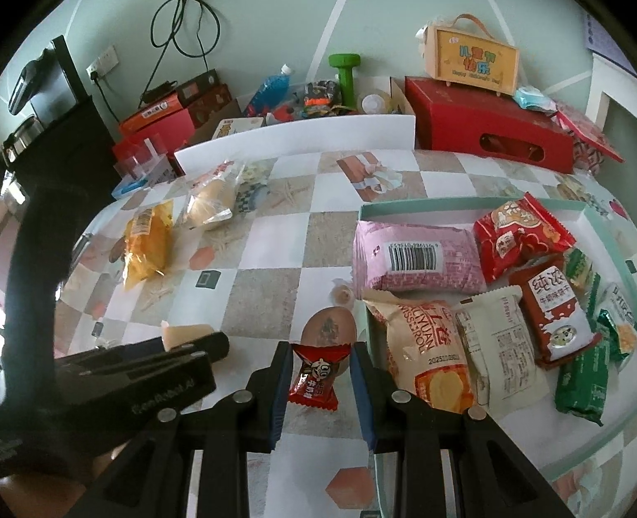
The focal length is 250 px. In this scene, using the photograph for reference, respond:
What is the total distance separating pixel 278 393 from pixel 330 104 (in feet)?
1.845

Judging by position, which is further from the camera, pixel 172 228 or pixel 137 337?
pixel 172 228

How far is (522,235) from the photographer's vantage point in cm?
14.0

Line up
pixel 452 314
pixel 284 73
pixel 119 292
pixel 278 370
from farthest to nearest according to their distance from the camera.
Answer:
1. pixel 284 73
2. pixel 119 292
3. pixel 452 314
4. pixel 278 370

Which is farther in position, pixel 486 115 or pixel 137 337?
pixel 486 115

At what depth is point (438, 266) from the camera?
152 mm

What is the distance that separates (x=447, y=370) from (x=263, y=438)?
0.303 ft

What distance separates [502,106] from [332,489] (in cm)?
61.2

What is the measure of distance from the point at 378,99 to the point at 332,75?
0.251 m

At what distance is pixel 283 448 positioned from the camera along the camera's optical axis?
12.8 centimetres

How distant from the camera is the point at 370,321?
0.482 feet

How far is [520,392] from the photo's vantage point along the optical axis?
10.7 cm

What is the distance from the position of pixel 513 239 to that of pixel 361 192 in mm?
161

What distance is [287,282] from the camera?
0.210 meters

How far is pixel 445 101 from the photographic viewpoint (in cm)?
33.0

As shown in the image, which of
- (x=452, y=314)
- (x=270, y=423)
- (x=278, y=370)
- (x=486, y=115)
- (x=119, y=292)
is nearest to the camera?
(x=270, y=423)

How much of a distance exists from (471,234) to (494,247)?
2.3cm

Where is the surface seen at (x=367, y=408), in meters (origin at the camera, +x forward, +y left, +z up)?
(0.075, -0.017, -0.051)

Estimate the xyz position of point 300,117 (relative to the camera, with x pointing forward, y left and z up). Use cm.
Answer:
(46.2, 3.6, 29.0)

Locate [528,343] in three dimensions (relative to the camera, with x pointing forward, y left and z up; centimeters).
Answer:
(11.8, -13.9, -5.1)

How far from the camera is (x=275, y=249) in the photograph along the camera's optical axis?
236 millimetres

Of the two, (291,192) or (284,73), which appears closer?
(291,192)

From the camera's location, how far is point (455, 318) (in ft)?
0.463
